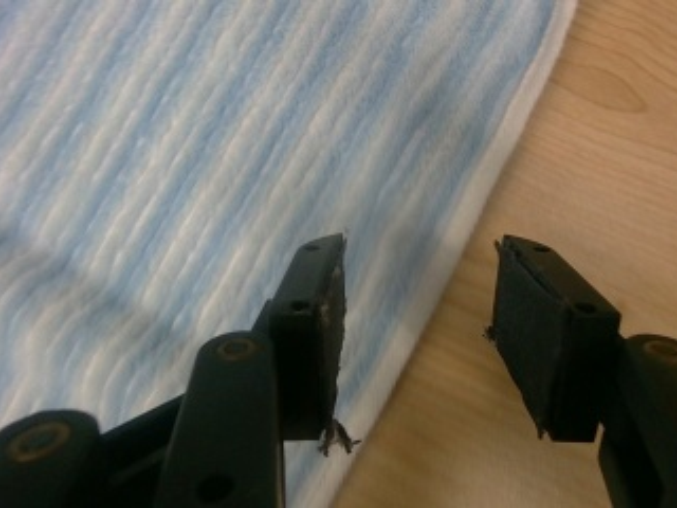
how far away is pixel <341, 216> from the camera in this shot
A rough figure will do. 6 in
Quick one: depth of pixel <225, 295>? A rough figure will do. 6 in
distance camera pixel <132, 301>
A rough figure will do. 6 in
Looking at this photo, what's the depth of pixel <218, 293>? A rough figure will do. 6 in
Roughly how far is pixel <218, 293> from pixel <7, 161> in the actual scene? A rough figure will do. 3 in
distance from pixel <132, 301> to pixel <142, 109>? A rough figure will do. 2 in
